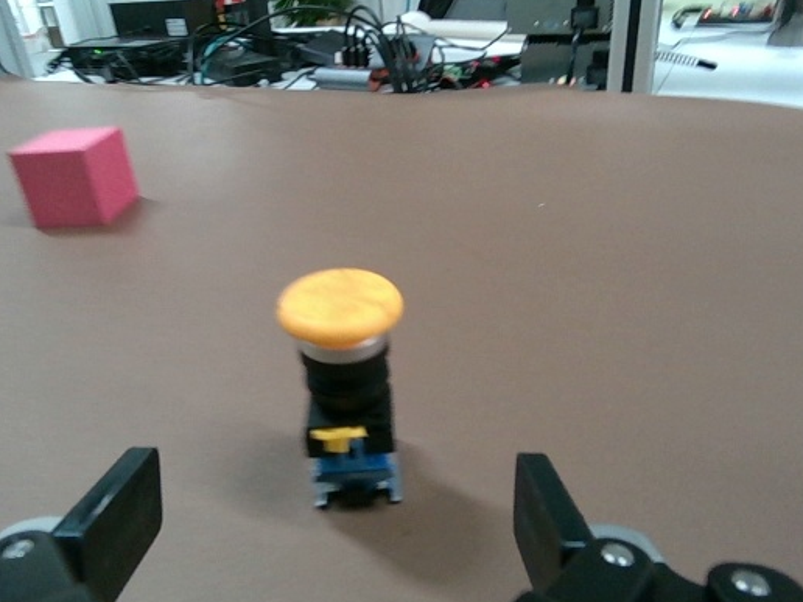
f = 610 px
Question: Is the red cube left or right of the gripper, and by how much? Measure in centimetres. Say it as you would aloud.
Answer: left: twenty-one centimetres

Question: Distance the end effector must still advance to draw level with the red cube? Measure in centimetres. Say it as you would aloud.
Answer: twenty-eight centimetres

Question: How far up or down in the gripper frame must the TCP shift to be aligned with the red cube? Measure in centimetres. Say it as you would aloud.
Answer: up: ten centimetres

